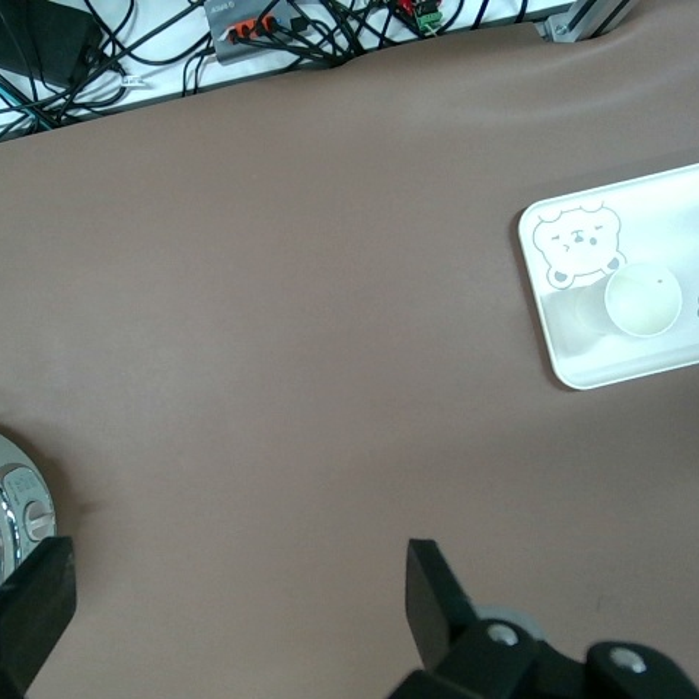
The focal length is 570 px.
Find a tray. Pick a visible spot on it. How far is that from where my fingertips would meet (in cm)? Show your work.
Where the fingertips would meet: pixel (240, 569), depth ≈ 16.4 cm
Tray: pixel (670, 219), depth ≈ 64.7 cm
Forward = object depth - fingertip depth = 64.7 - 16.4 = 48.3 cm
Right of the fingertips ≈ 46.7 cm
Down from the fingertips ≈ -22.0 cm
Straight-line distance = sqrt(forward^2 + right^2 + down^2) = sqrt(48.3^2 + 46.7^2 + (-22.0)^2) = 70.7 cm
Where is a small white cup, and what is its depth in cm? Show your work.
Position in the image: (635, 302)
Edges: (629, 265), (629, 335)
Apparent span = 335 - 265 = 70 px
Physical span ≈ 7.2 cm
Distance from the camera = focal length * physical span / apparent span = 570 * 7.2 / 70 = 58.6 cm
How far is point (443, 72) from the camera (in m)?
0.67
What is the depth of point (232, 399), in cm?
65.7
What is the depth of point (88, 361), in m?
0.66
